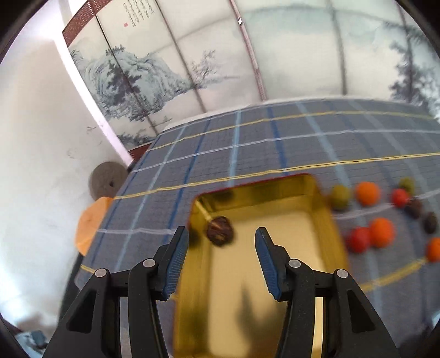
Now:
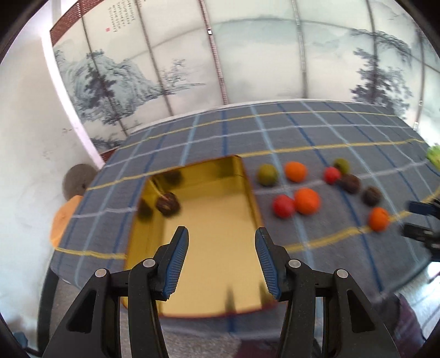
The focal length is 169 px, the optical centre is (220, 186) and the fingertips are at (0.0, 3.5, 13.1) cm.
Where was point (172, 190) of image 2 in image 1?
[223, 211]
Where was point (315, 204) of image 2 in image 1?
[389, 236]
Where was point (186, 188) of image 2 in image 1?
[241, 208]
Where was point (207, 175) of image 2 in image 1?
[271, 195]
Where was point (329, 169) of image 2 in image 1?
[397, 190]
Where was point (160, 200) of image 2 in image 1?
[212, 229]
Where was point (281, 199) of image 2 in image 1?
[361, 232]
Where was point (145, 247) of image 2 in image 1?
[195, 279]
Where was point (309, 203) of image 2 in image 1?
[385, 235]
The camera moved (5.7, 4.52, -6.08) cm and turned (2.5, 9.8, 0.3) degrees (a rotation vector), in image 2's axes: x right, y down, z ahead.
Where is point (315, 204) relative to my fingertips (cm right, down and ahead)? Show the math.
Match in image 1: (389, 236)
Lens distortion: too large to triangulate
Depth: about 21.4 cm
Right of the camera: about 13.5 cm
Down from the camera: about 2.6 cm
From the fingertips = (right, down, depth) - fingertips = (13.5, 2.6, 21.4) - (0.0, 3.5, 13.1) = (13.5, -0.9, 8.3) cm
If I closed now, would that point be between the fingertips? no
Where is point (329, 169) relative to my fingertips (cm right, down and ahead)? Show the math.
Match in image 1: (397, 190)
Lens distortion: too large to triangulate
Depth: about 25.5 cm
Right of the camera: about 19.4 cm
Down from the camera: about -3.0 cm
From the fingertips = (right, down, depth) - fingertips = (19.4, -3.0, 25.5) - (0.0, 3.5, 13.1) = (19.4, -6.5, 12.4) cm
If I closed now, would that point be between the fingertips? no
